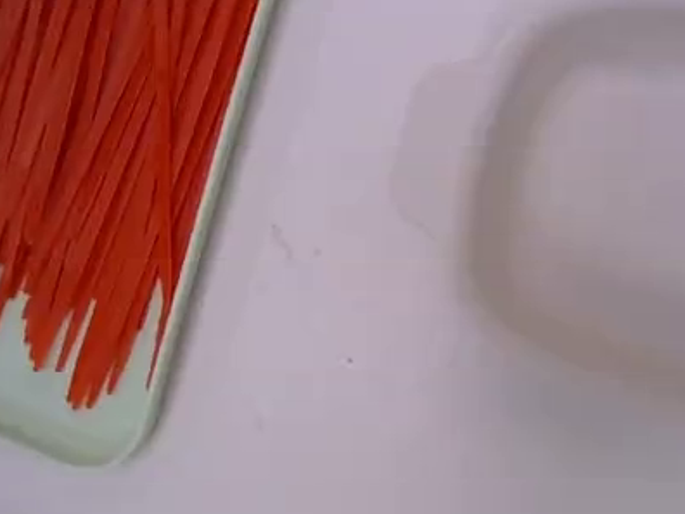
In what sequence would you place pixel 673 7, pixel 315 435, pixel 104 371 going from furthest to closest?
pixel 104 371
pixel 315 435
pixel 673 7

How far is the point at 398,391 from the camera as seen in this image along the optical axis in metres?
0.28

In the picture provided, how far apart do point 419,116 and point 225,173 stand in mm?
105

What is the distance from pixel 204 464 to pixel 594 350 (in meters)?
0.18

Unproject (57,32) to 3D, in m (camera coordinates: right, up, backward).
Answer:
(-0.127, 0.100, -0.334)

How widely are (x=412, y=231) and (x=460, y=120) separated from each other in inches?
2.36

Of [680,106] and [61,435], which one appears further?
[61,435]

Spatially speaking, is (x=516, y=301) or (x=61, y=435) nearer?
(x=516, y=301)

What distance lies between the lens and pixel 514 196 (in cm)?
26.8

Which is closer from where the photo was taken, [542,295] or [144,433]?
[542,295]

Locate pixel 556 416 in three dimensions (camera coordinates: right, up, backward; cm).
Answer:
(8.6, -6.4, -26.2)

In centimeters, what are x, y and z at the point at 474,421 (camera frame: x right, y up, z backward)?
(5.5, -6.8, -27.2)

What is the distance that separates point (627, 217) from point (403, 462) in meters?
0.14

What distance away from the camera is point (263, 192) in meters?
0.31

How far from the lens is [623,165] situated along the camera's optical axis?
0.852ft

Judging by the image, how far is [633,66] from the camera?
0.26 metres

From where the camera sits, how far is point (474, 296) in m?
0.24

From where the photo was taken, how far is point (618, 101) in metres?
0.26

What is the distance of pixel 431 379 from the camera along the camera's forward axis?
0.917ft

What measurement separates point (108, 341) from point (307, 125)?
0.443 feet

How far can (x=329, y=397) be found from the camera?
293 mm

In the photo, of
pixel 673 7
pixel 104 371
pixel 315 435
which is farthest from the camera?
pixel 104 371

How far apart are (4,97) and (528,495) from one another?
299 millimetres
